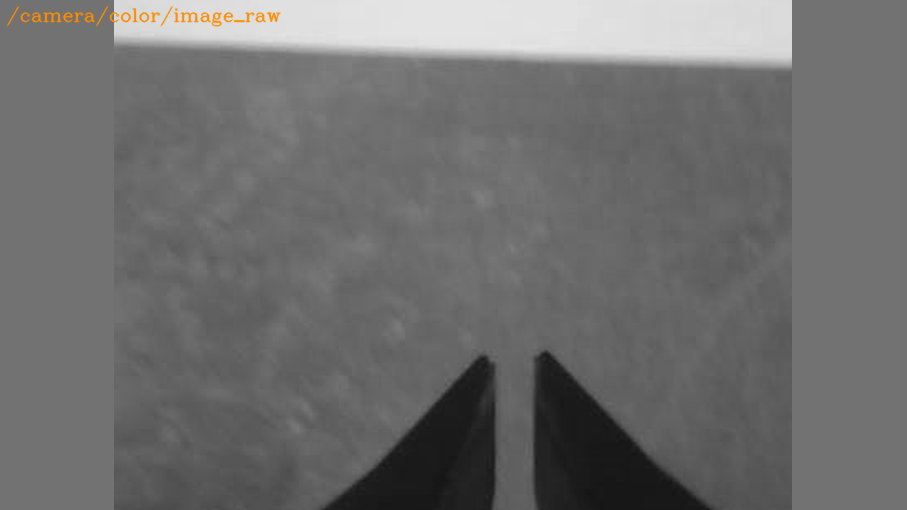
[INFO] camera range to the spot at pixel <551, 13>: 68 centimetres
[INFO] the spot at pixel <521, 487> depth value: 29 centimetres
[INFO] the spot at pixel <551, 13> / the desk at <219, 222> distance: 38 centimetres
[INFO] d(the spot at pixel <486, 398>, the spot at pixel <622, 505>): 4 centimetres
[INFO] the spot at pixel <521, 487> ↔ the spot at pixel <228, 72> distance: 51 centimetres
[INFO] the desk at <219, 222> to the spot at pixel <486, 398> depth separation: 35 centimetres
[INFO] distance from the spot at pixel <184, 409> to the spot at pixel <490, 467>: 25 centimetres
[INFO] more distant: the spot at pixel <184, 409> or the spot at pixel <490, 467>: the spot at pixel <184, 409>
